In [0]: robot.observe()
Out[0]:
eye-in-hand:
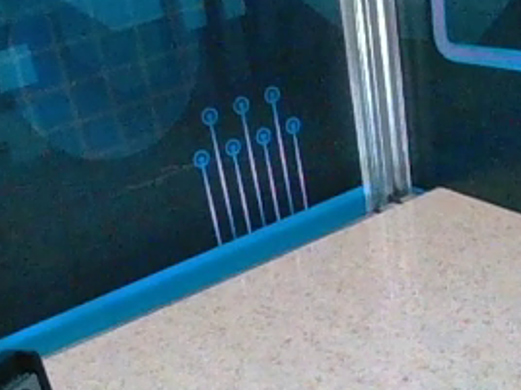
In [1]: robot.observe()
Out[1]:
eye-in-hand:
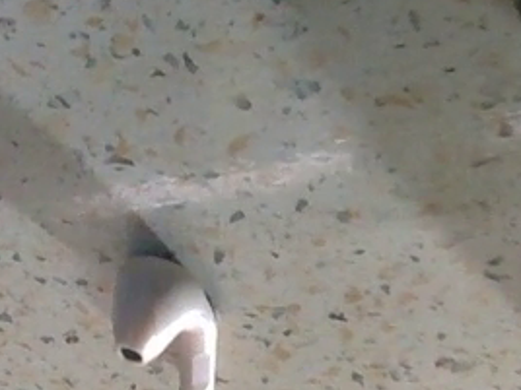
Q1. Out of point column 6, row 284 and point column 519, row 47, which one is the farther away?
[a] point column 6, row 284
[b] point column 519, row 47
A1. a

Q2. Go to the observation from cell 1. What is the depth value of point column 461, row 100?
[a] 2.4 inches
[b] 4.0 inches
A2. b

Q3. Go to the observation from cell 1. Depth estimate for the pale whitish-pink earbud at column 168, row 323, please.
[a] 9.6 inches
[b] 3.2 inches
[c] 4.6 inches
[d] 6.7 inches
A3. c

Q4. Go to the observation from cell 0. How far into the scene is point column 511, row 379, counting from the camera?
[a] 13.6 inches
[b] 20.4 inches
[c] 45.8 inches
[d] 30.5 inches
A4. b

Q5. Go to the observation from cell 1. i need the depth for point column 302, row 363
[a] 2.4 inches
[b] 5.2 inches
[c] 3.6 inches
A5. b

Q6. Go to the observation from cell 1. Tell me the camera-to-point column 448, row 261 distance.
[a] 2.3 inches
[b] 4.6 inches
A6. b

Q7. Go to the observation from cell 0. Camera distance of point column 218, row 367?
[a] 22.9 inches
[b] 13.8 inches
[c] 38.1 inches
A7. a

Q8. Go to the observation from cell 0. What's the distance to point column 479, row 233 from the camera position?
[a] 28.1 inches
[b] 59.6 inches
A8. a

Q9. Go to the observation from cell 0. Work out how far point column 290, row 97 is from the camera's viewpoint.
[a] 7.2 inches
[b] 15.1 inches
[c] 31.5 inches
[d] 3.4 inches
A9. c

